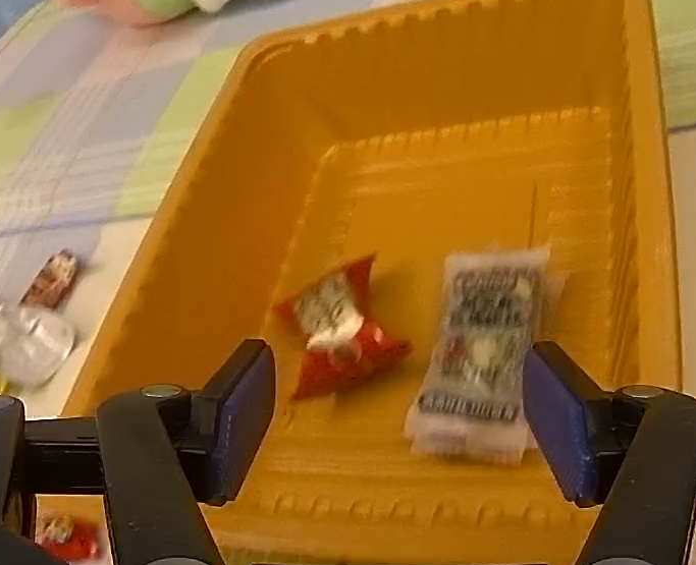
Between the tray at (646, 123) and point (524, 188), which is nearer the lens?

tray at (646, 123)

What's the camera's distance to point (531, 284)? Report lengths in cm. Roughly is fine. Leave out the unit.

28

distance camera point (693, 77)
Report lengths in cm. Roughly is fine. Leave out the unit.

35

